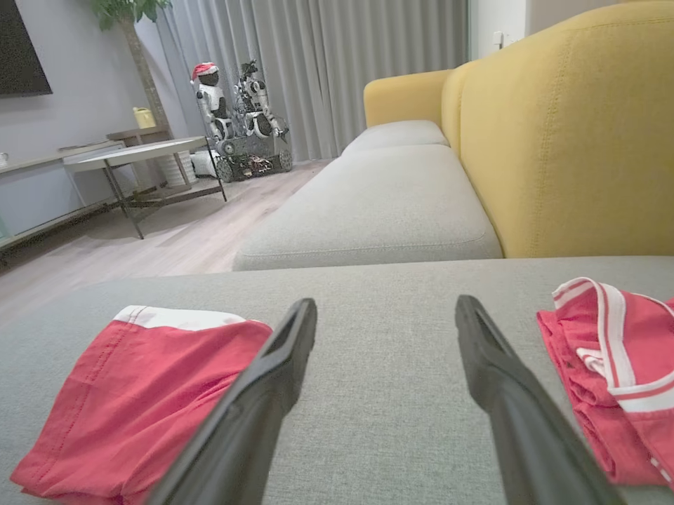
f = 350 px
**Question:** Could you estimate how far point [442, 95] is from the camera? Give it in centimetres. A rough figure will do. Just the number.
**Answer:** 250

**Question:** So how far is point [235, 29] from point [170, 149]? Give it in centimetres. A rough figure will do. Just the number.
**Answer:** 206

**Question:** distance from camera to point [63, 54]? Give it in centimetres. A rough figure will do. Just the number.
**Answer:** 280

